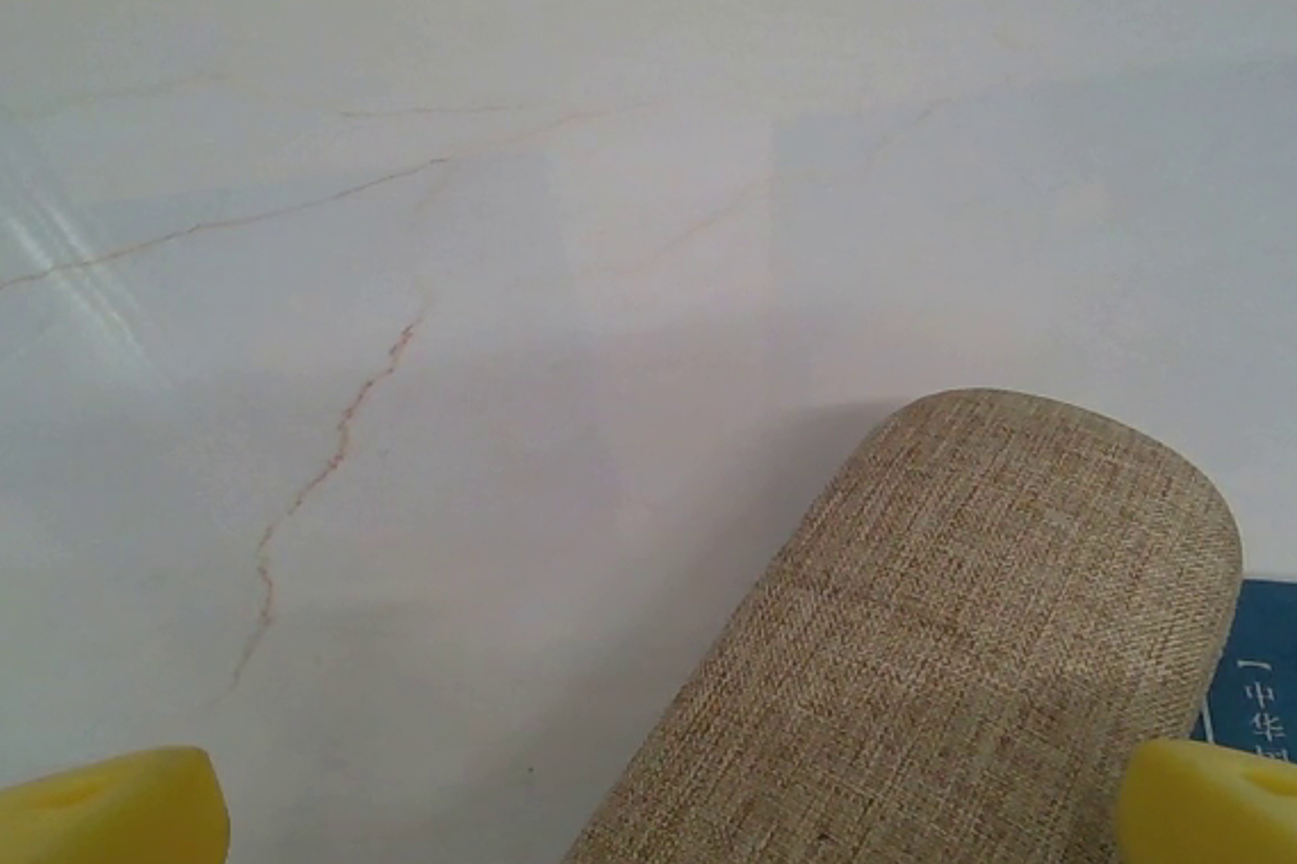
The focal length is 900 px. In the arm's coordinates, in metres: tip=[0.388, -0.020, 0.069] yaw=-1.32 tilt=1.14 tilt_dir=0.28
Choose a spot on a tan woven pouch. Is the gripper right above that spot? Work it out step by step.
Tan woven pouch: pixel (862, 812)
Going straight down, the gripper lands at: (681, 851)
Error right in the picture ≈ 0.023 m
Error up in the picture ≈ 0.004 m
Picture right, in the arm's axes = (cos(yaw), sin(yaw)) = (cos(-1.32), sin(-1.32)) = (0.248, -0.969)
Picture up, in the arm's axes = (-sin(yaw), cos(yaw)) = (0.969, 0.248)
Move = error right × picture right + error up × picture up = 0.023 × (0.248, -0.969) + 0.004 × (0.969, 0.248) = (0.010, -0.021) m
Goal = tip + move = (0.388, -0.020) + (0.010, -0.021) = (0.398, -0.041) m
Distance to move = √(0.010² + (-0.021)²) = 0.023 m
Lined up (within 0.02 m)? 0.023 ≥ 0.02, so no
